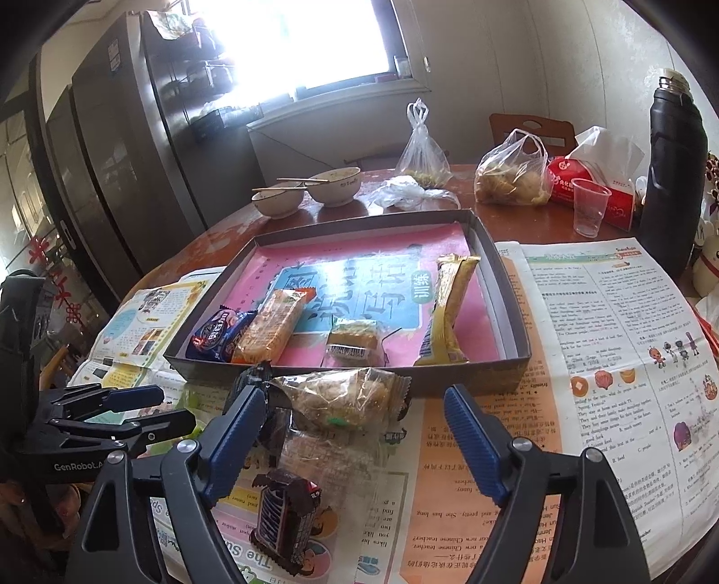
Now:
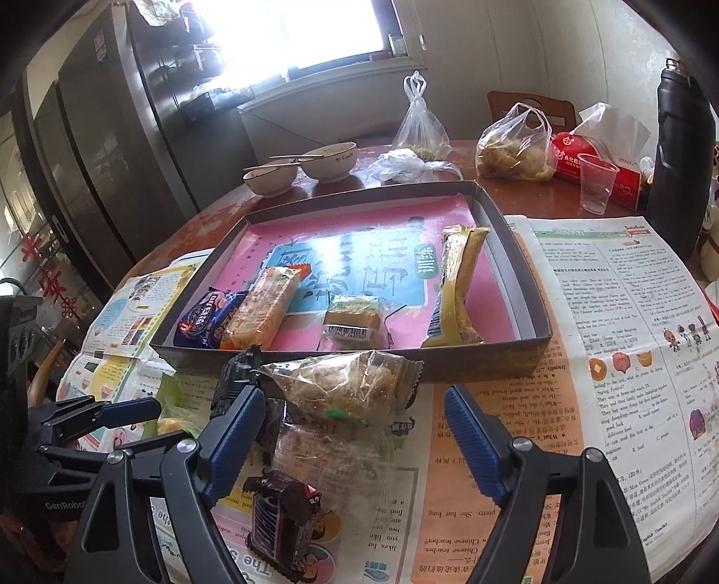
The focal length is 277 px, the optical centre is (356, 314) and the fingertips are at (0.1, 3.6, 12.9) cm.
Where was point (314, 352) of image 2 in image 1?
[318, 368]
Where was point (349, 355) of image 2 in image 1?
[349, 371]
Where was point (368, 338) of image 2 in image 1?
[366, 357]
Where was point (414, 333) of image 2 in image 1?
[409, 353]
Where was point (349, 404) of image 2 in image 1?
[348, 413]
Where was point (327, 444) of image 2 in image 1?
[327, 447]
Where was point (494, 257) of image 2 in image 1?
[486, 283]
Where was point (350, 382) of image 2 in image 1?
[349, 394]
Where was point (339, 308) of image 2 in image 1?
[340, 330]
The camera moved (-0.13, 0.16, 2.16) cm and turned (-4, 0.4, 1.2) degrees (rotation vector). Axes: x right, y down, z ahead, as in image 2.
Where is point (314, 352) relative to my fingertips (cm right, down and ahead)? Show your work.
In image 1: (318, 368)
Lens distortion: small
Corrected for the turn = (318, 368) rotated by (4, -0.4, -1.2) degrees = (317, 349)
Shift in x = 317 − 314 = 3 px, too small to triangulate
Estimated depth ≈ 15.2 cm
Right of the camera = (x − centre x) × depth ÷ focal length = (314 − 356) × 15.2 ÷ 277 = -2.3 cm
Down from the camera = (y − centre y) × depth ÷ focal length = (352 − 314) × 15.2 ÷ 277 = 2.1 cm
Offset = (right, down, depth) − fingertips = (-2.3, 2.1, 15.2) − (0.1, 3.6, 12.9) = (-2.4, -1.5, 2.3) cm
If I closed now, would that point be between the fingertips? no
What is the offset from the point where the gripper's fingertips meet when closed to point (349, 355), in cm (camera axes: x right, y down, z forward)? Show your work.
In image 1: (349, 371)
Lens distortion: small
Corrected for the turn = (349, 371) rotated by (4, -0.4, -1.2) degrees = (348, 351)
Shift in y = 351 − 355 = -4 px, too small to triangulate
Estimated depth ≈ 13.6 cm
Right of the camera = (x − centre x) × depth ÷ focal length = (349 − 356) × 13.6 ÷ 277 = -0.3 cm
Down from the camera = (y − centre y) × depth ÷ focal length = (355 − 314) × 13.6 ÷ 277 = 2.0 cm
Offset = (right, down, depth) − fingertips = (-0.3, 2.0, 13.6) − (0.1, 3.6, 12.9) = (-0.4, -1.6, 0.7) cm
If I closed now, would that point be between the fingertips? maybe
